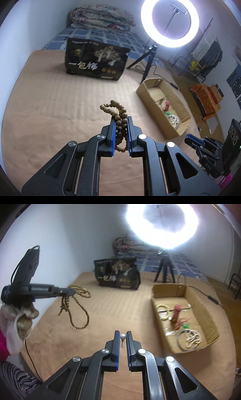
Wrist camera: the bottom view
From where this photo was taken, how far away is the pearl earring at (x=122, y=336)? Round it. 0.12 m
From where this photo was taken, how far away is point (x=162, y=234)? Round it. 0.24 m
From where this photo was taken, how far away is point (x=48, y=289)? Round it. 0.12 m
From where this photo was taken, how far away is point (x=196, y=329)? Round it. 0.22 m
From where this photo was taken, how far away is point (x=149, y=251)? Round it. 0.94 m
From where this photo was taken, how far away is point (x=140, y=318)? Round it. 0.30 m
